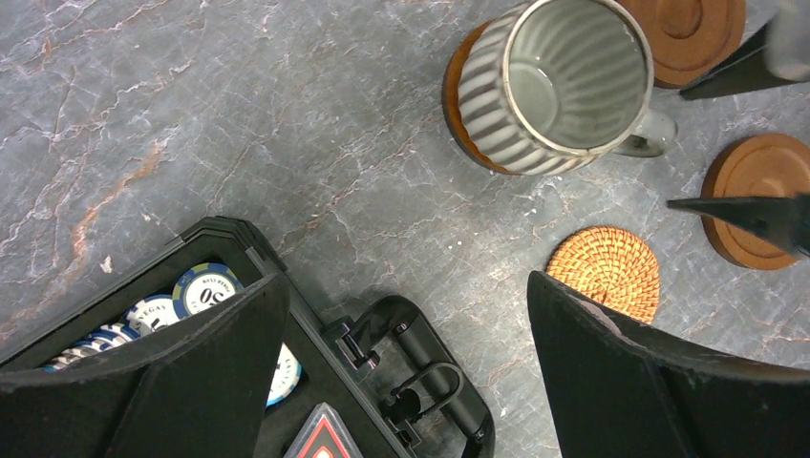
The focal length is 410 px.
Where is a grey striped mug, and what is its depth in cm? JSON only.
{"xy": [555, 85], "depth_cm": 28.6}
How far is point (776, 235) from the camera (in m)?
0.155
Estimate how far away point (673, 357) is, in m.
0.075
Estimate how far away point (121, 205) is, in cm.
25.9
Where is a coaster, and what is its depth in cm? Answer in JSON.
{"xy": [603, 262], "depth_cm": 30.9}
